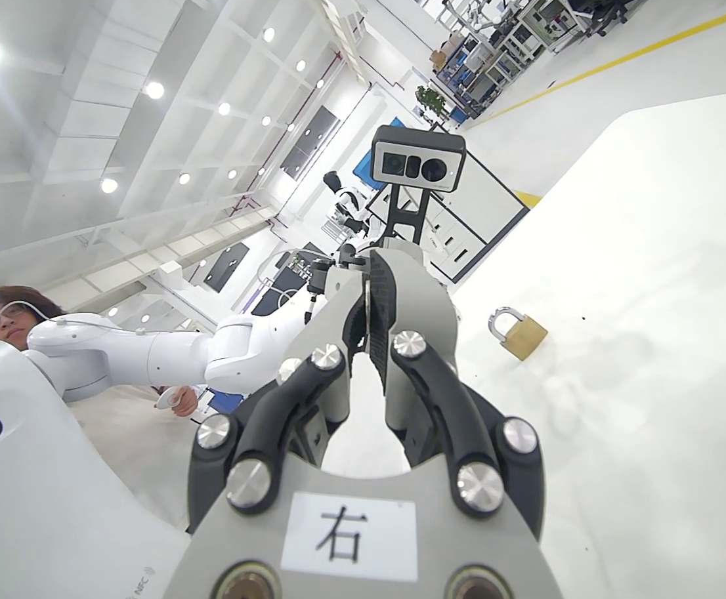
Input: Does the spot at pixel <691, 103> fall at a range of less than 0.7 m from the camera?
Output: Yes.
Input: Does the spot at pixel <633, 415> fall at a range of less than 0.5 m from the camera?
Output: Yes.
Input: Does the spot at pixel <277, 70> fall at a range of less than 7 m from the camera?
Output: Yes.
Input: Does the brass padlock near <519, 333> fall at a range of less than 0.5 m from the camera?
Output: Yes.
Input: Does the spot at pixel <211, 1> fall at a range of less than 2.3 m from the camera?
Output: No.
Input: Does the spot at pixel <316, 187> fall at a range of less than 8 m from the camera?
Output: Yes.
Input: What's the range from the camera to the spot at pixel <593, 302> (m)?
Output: 0.32 m.
